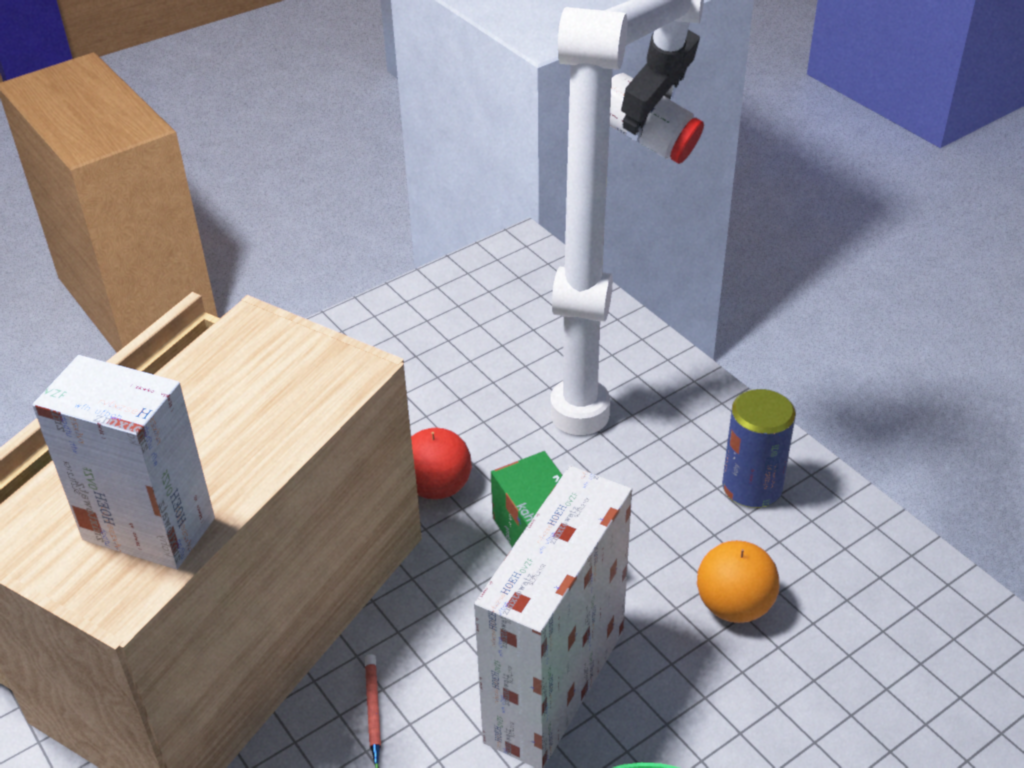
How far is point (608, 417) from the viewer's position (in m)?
1.53

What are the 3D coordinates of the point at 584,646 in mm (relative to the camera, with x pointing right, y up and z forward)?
(66, -238, 1197)

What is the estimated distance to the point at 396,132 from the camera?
11.620ft

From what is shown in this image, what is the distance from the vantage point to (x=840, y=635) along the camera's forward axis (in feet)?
4.29

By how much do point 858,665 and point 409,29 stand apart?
1481 millimetres

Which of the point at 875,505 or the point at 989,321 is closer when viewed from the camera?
the point at 875,505

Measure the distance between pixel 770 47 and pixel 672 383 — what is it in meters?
2.52

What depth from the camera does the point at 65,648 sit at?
106.5 cm

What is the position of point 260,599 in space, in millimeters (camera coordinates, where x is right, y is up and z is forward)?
(-221, -189, 1160)

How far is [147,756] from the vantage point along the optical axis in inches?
44.06

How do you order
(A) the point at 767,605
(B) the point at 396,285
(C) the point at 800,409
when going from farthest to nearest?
(C) the point at 800,409, (B) the point at 396,285, (A) the point at 767,605

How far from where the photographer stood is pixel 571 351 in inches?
57.08

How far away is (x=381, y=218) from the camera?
325.5 cm

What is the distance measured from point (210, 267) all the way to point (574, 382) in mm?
1843

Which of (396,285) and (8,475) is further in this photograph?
(396,285)

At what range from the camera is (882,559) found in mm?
1376

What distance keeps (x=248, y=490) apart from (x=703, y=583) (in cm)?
45.8
